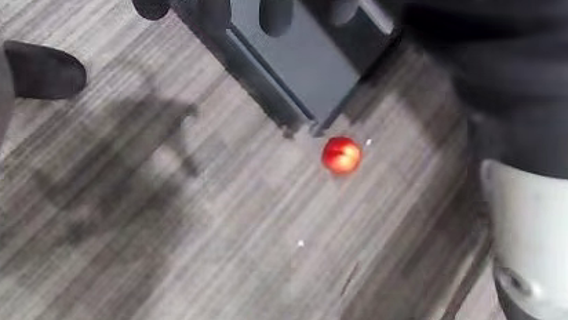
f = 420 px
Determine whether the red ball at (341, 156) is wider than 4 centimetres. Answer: Yep
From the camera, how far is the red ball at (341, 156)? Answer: Approx. 24.2 inches
